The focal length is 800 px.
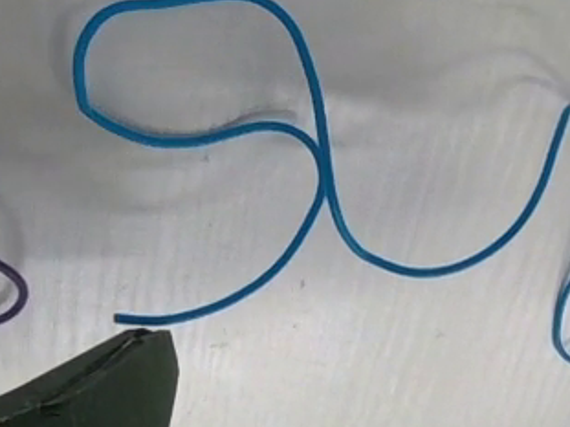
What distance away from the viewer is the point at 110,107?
0.155 metres

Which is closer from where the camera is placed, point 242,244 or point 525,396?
point 242,244

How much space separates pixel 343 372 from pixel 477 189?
0.061 m

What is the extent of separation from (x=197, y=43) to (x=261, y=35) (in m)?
0.012

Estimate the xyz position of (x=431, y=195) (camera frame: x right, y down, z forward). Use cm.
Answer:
(3.5, -0.4, 18.6)

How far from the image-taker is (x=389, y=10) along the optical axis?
6.22 inches

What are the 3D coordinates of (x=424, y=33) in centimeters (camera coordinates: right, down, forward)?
(2.9, -3.7, 16.3)

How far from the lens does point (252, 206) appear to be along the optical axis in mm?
175

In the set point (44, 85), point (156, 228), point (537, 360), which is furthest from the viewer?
point (537, 360)

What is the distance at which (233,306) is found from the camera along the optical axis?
18.8 cm

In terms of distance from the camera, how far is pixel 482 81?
0.566 feet

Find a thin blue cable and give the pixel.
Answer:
(437, 272)

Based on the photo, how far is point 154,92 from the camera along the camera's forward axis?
0.156 metres

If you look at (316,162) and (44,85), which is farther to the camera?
(316,162)

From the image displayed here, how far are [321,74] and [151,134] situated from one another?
0.035 m

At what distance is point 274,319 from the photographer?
194mm

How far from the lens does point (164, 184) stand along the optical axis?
0.546ft

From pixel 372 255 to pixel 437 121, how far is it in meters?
0.037
